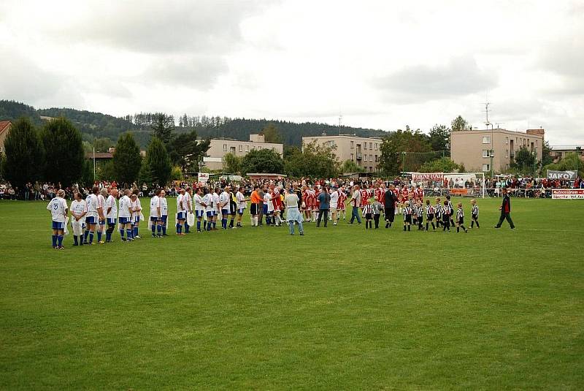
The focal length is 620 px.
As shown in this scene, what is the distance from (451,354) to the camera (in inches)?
321

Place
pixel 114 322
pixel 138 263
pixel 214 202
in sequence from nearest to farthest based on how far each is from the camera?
pixel 114 322 → pixel 138 263 → pixel 214 202

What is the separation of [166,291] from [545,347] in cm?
717

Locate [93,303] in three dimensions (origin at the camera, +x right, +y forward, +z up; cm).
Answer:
(-366, 1131, -199)

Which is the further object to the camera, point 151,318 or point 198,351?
point 151,318

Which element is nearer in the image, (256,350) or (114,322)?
(256,350)

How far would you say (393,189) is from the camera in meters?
28.7

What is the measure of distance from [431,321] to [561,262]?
7.93 m

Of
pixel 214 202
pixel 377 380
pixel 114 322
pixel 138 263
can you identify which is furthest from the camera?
pixel 214 202

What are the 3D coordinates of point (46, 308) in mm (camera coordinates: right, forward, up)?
(-4384, 10984, -2006)

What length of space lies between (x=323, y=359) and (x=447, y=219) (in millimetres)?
18463

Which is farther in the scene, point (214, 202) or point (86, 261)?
point (214, 202)

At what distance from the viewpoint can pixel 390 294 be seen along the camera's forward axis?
11969 mm

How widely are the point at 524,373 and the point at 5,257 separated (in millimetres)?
15037

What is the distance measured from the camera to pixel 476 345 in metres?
8.58

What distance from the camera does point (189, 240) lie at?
74.6 feet

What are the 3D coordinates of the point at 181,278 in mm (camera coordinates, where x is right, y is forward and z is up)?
(-2497, 13898, -1879)

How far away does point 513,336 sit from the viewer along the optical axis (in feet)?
29.5

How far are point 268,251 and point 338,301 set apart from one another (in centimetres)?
769

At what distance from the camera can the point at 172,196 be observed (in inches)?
2675

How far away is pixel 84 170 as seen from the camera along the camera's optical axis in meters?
66.0

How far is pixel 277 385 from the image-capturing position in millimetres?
7086

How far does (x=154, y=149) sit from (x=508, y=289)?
2528 inches
